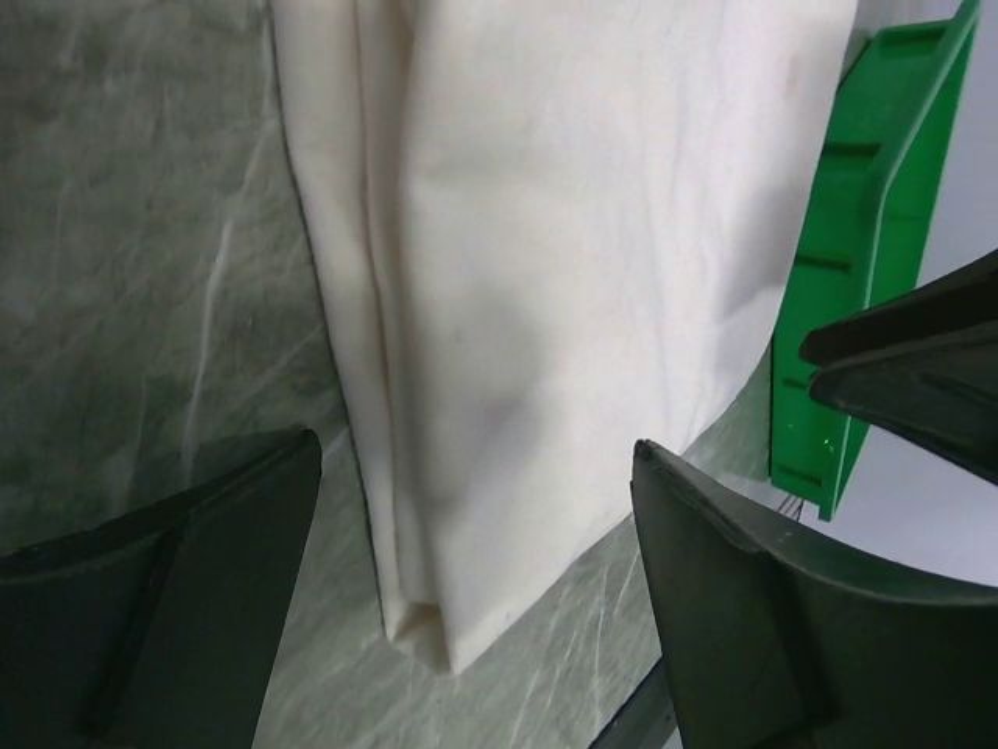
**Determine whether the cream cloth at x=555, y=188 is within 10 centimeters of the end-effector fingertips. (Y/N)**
Y.

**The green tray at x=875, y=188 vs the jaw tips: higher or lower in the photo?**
Higher.

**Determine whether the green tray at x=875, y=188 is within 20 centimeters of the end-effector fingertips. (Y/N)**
N.

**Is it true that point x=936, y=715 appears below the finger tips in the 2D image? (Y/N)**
Y.

